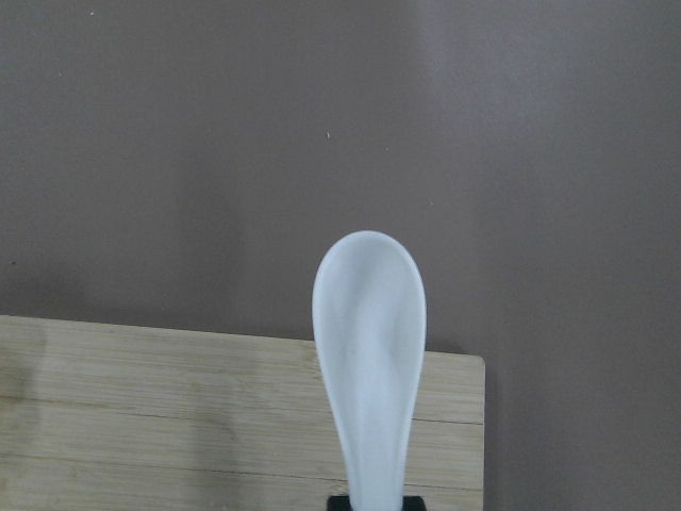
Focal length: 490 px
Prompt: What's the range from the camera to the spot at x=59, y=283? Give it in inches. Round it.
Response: Looks like 10 in.

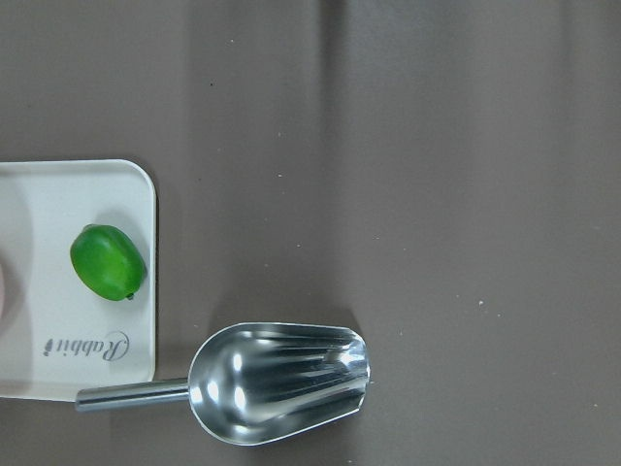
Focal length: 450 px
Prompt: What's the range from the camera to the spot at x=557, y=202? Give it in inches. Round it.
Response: Looks like 15 in.

